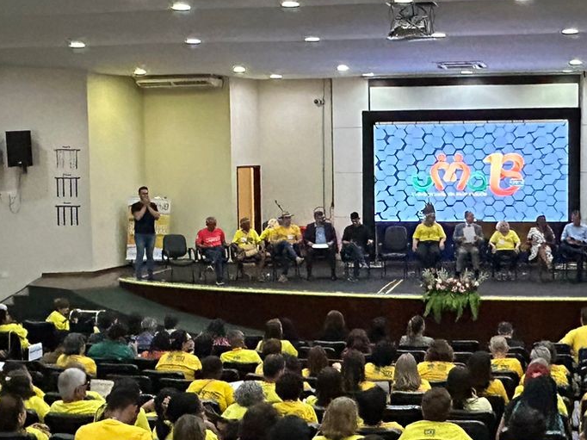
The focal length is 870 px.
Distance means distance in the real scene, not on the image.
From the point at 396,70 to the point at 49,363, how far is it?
1008cm

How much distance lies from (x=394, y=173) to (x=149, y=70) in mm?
5183

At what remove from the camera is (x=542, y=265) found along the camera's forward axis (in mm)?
13725

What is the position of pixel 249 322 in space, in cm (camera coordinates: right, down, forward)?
(-64, 155, 1345)

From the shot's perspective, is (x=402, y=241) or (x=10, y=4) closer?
(x=10, y=4)

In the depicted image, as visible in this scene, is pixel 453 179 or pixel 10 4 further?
pixel 453 179

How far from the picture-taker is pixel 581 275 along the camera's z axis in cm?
1339

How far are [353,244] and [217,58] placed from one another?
3856mm

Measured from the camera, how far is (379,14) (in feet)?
34.8

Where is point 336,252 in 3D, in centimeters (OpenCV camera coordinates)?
(79, 57, 1528)

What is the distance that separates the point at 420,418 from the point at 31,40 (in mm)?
9104

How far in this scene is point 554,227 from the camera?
16.5m

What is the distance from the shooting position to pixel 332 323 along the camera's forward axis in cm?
906

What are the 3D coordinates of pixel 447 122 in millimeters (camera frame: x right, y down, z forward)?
(3099, -1960, 17227)

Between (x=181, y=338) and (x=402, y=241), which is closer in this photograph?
(x=181, y=338)

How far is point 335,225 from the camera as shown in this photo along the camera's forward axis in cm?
1794

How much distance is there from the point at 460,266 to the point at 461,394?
8.39 meters

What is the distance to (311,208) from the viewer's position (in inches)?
729

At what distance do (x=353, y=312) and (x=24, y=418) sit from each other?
766 cm

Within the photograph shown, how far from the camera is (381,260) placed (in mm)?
15681

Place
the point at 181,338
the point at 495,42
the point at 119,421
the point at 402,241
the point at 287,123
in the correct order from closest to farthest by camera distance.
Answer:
1. the point at 119,421
2. the point at 181,338
3. the point at 495,42
4. the point at 402,241
5. the point at 287,123

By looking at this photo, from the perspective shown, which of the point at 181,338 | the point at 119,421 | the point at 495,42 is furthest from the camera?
the point at 495,42

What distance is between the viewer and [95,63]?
15360 mm
